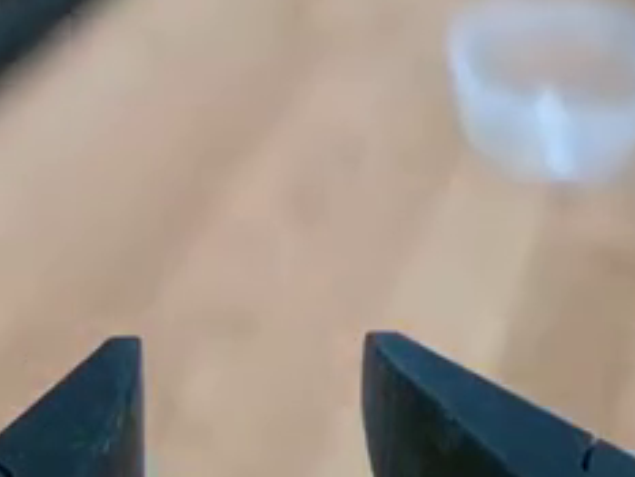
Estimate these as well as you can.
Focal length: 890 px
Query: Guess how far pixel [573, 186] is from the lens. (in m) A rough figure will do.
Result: About 0.45 metres.
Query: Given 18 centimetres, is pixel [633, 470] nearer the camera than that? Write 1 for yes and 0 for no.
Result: 1
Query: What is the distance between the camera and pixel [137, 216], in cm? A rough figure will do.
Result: I'd estimate 42 centimetres.
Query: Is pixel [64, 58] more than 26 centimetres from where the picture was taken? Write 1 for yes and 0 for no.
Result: 1
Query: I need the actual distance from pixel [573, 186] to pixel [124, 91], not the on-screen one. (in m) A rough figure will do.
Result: That's roughly 0.24 metres.
